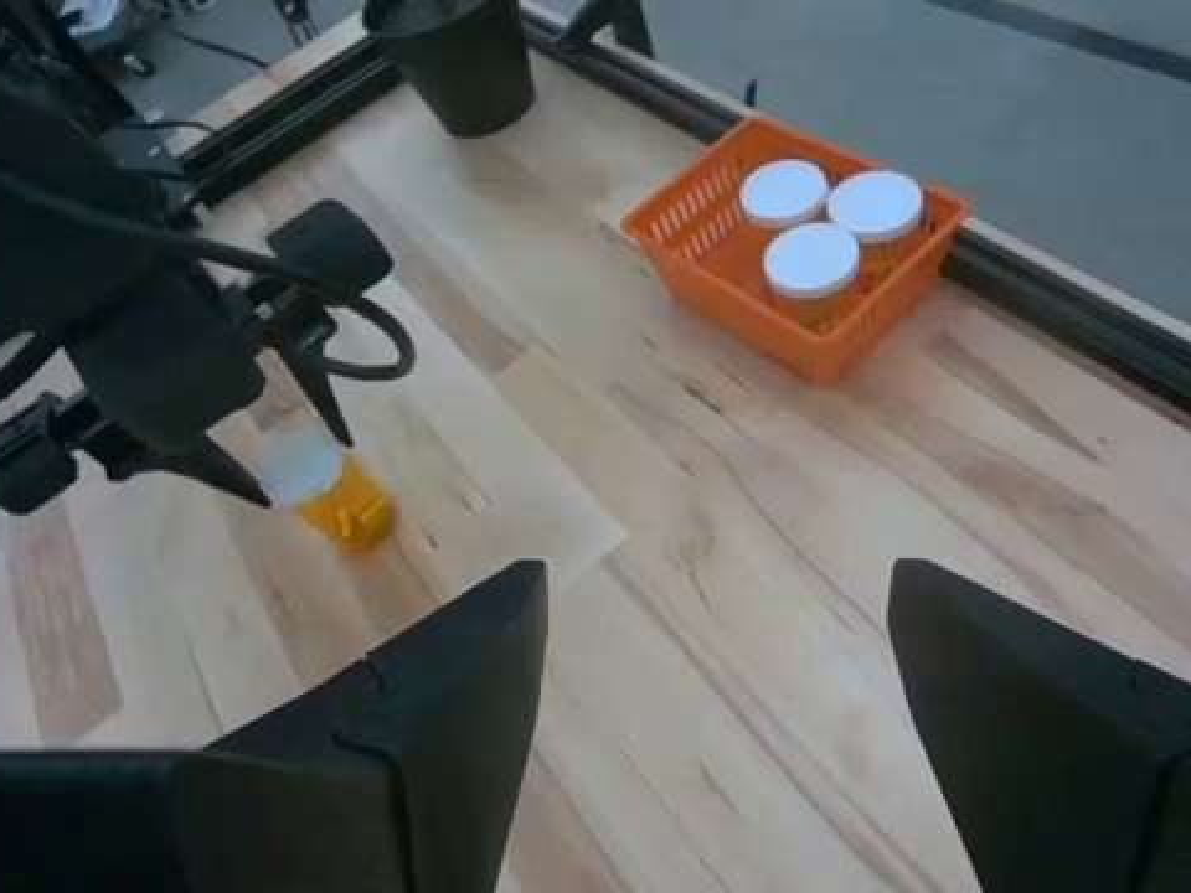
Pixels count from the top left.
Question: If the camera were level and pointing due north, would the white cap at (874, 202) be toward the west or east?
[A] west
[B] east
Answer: [B] east

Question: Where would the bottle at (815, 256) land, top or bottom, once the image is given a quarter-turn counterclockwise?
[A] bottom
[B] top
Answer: [B] top

